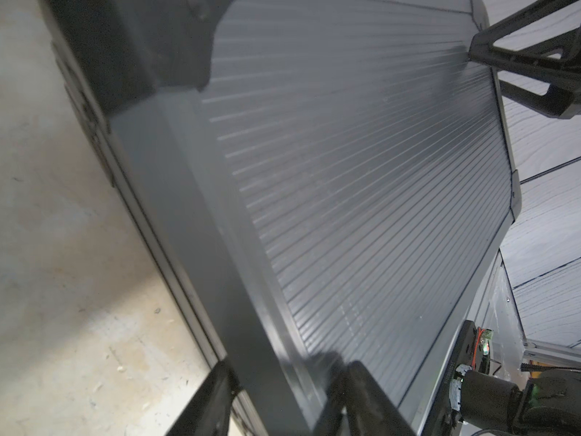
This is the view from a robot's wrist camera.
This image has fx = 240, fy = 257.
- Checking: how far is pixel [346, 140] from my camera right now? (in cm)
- 9 centimetres
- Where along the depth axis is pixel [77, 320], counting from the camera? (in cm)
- 11 centimetres
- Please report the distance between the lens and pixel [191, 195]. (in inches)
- 2 inches
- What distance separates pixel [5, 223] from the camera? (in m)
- 0.10 metres
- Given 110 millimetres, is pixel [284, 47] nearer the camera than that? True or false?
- True
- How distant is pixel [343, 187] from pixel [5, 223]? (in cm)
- 15 centimetres
